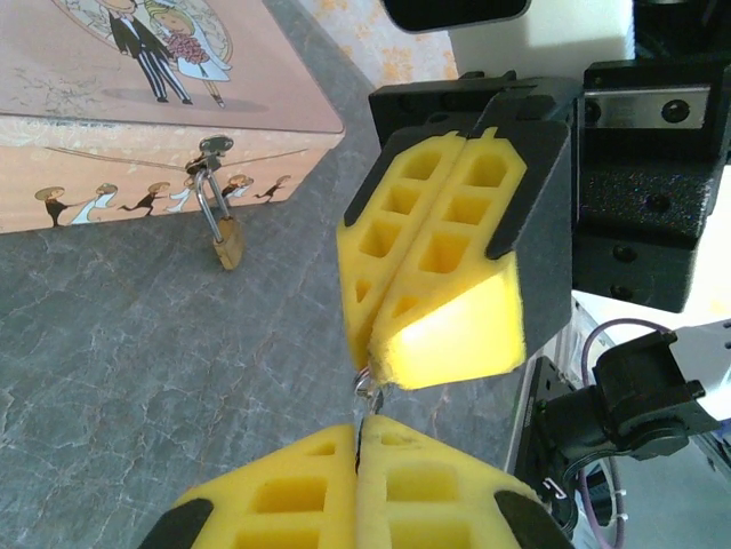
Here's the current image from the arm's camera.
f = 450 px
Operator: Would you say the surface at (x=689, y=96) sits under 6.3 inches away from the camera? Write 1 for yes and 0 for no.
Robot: 1
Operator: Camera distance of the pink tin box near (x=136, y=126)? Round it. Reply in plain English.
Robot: 9 inches, roughly.
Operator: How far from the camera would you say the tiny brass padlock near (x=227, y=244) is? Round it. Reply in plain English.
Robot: Its depth is about 12 inches.
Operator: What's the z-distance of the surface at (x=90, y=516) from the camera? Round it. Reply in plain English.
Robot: Estimated at 8 inches.
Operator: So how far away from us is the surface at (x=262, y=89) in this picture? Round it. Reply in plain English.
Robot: That's 12 inches.
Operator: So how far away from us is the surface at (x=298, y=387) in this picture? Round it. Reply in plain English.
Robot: 12 inches or so.
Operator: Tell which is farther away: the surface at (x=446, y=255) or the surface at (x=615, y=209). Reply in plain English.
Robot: The surface at (x=615, y=209) lies farther out.
